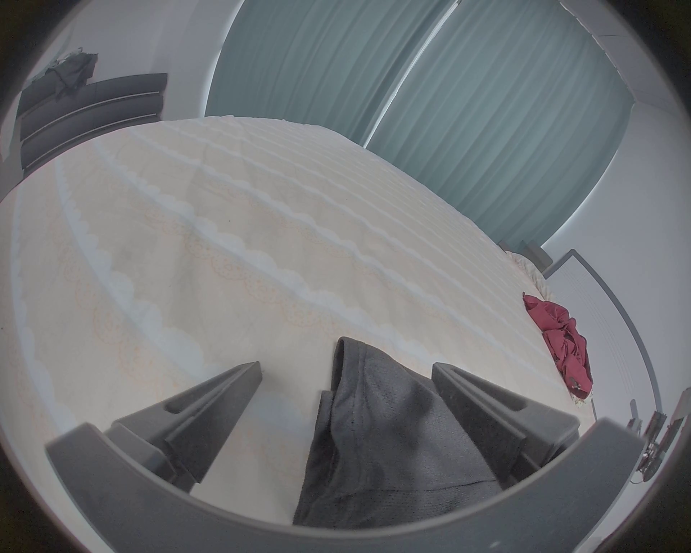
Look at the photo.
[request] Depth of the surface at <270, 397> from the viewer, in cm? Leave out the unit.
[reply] 7.8
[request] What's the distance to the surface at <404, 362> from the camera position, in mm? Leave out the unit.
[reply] 129
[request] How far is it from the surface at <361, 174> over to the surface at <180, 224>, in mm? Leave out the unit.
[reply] 413
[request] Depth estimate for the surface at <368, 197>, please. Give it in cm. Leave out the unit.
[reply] 32.1
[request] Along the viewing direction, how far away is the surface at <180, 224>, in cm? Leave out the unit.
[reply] 11.2
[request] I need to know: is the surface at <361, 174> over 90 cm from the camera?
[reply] nope
